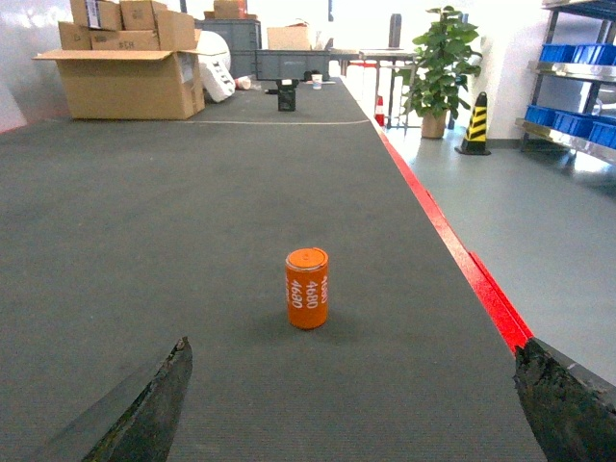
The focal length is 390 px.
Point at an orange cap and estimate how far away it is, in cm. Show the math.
Position in the image: (306, 287)
Edge pixels: (307, 248), (307, 329)
Span in pixels = 329 - 248 = 81 px
Real span: about 8.8 cm
Distance from the camera = focal length * real span / span in pixels = 390 * 8.8 / 81 = 42.4 cm
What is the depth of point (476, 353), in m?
0.389
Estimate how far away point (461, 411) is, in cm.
32.8
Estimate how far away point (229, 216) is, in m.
0.695
